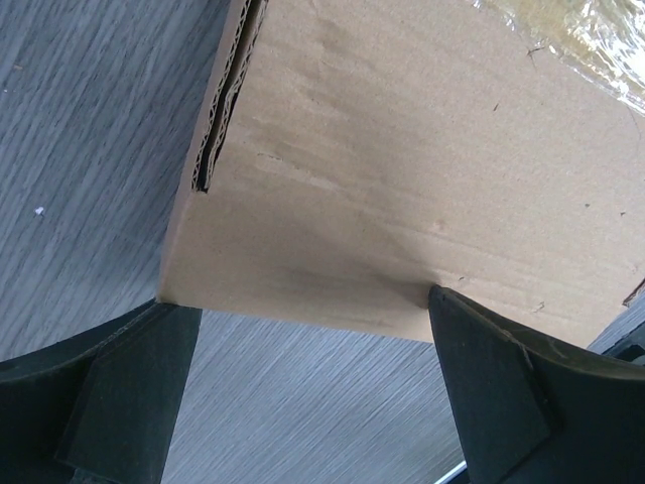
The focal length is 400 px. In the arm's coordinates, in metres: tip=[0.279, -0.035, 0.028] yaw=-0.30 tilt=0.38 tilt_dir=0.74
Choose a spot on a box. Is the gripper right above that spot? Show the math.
Box: pixel (388, 150)
Spot straight below the gripper: (314, 292)
Offset right in the picture: about 0.020 m
Offset up in the picture: about 0.057 m
Picture right, in the arm's axes = (cos(yaw), sin(yaw)) = (cos(-0.30), sin(-0.30)) = (0.955, -0.296)
Picture up, in the arm's axes = (-sin(yaw), cos(yaw)) = (0.296, 0.955)
Move = offset right * picture right + offset up * picture up = 0.020 * (0.955, -0.296) + 0.057 * (0.296, 0.955) = (0.036, 0.049) m
Goal = tip + move = (0.279, -0.035) + (0.036, 0.049) = (0.315, 0.014) m
Distance to move = sqrt(0.036^2 + 0.049^2) = 0.061 m
Lined up (within 0.02 m)? 0.061 >= 0.02, so no
